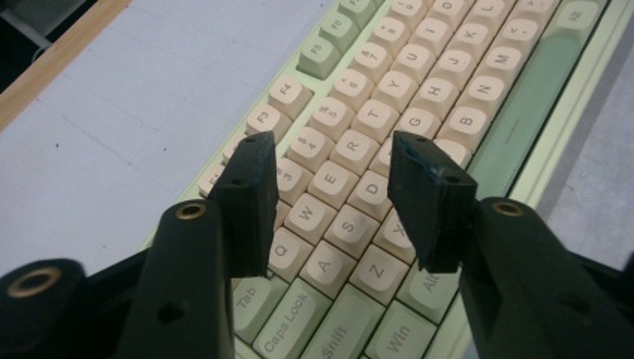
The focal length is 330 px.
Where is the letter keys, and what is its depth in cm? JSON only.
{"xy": [334, 183], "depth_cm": 14.4}
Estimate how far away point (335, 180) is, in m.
0.144
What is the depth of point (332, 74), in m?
0.173
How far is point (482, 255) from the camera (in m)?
0.074
